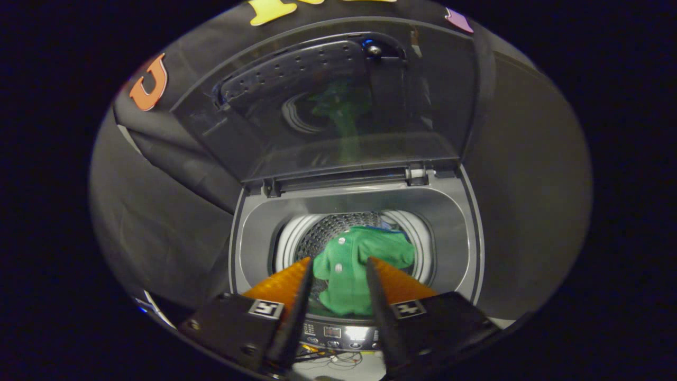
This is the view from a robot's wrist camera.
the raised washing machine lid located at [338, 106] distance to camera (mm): 154
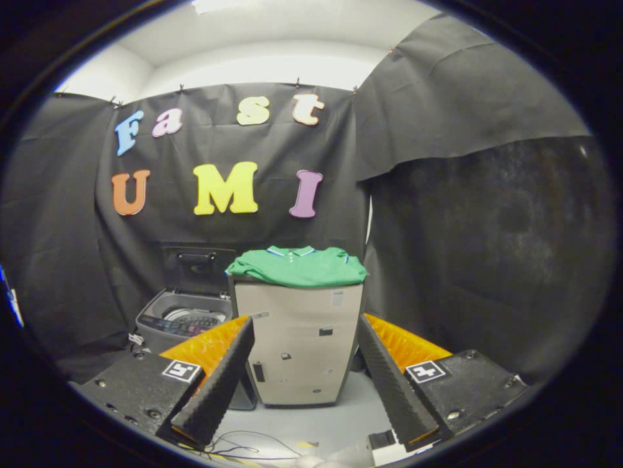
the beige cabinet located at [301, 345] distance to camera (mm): 557
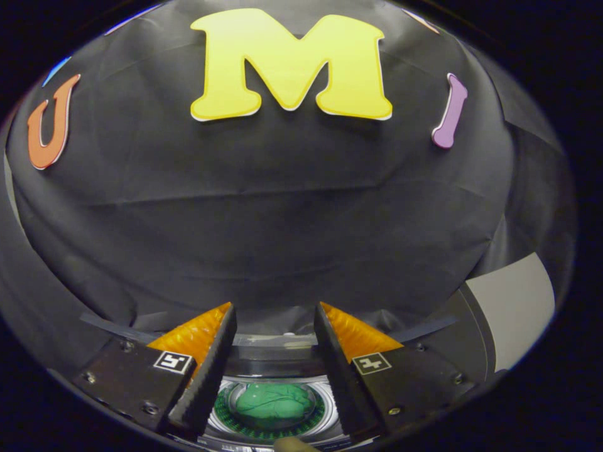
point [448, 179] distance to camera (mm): 447
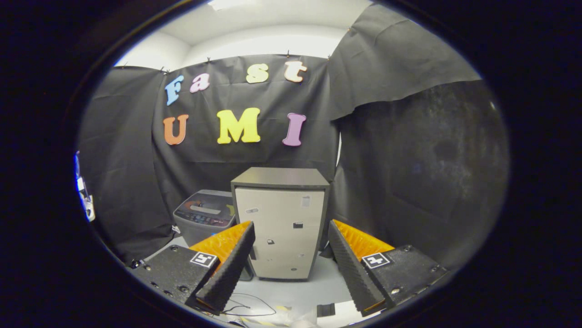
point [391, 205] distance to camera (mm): 571
